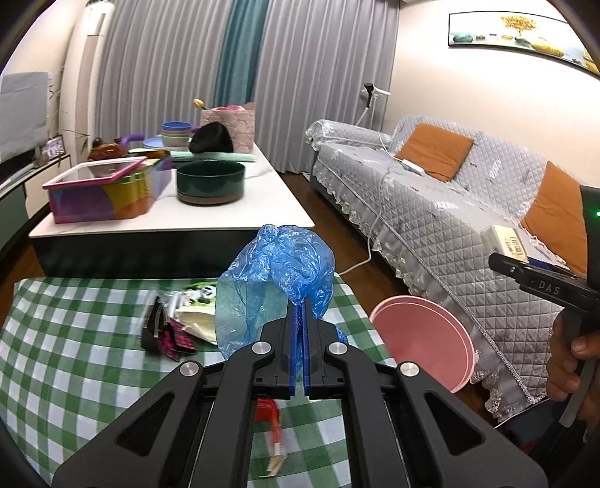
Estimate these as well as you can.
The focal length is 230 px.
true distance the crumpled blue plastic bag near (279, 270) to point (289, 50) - 228.4 cm
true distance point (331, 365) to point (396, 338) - 52.0 cm
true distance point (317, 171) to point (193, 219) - 145.3 cm
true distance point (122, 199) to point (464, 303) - 88.8 cm
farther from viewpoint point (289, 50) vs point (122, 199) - point (289, 50)
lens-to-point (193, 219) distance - 34.7 cm
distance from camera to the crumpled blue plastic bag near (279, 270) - 13.1 cm
